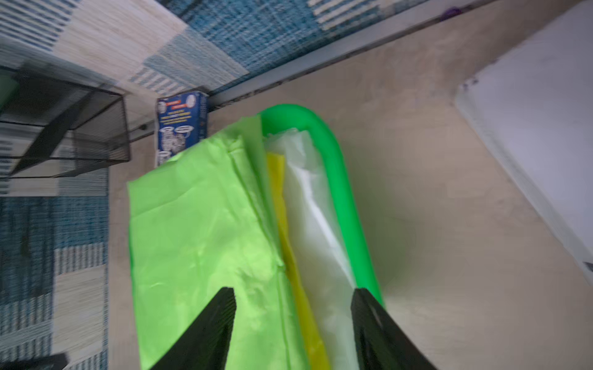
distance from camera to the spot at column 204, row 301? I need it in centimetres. Maybe 18.2 cm.
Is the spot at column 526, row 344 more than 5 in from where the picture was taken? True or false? True.
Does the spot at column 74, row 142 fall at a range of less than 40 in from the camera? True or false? True.
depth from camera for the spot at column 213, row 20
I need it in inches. It's roughly 10.0 in from the lens.
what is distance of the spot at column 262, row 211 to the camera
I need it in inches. Roughly 6.2 in from the viewpoint.
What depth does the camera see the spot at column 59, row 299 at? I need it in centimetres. 59.4 cm.
